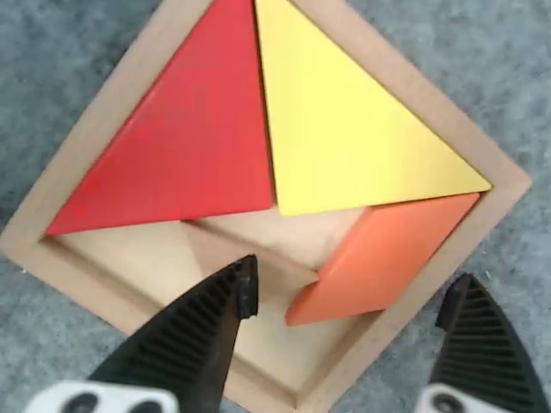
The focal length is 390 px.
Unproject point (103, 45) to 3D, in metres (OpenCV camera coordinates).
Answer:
(-0.053, -0.048, 0.115)

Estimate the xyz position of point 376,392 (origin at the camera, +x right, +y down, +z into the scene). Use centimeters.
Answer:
(3.5, 7.1, 14.9)

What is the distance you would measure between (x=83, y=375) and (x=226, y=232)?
0.073m

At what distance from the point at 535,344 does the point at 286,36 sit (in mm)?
146

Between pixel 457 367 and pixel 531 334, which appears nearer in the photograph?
pixel 457 367

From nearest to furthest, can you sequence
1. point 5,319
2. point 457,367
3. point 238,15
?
point 457,367
point 238,15
point 5,319

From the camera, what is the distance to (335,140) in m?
0.118

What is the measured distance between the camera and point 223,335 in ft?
0.323

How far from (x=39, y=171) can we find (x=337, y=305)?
105mm

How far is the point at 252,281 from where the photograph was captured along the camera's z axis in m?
0.116

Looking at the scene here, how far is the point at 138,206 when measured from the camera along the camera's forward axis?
117 mm

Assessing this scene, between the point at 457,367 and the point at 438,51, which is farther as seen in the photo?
the point at 438,51

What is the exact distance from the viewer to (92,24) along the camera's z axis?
0.114 m

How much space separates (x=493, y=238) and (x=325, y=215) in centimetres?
6.2

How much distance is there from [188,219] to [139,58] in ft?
0.163

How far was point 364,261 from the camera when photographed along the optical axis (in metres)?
0.129

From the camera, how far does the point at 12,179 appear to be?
0.121 meters

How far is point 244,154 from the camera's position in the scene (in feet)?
0.380

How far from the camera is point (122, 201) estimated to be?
0.117 meters

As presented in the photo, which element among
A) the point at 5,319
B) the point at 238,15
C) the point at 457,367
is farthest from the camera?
the point at 5,319

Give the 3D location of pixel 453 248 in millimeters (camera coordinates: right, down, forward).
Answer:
(57, 14, 131)

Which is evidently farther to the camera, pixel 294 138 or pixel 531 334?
pixel 531 334

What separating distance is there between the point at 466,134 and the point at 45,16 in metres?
0.131
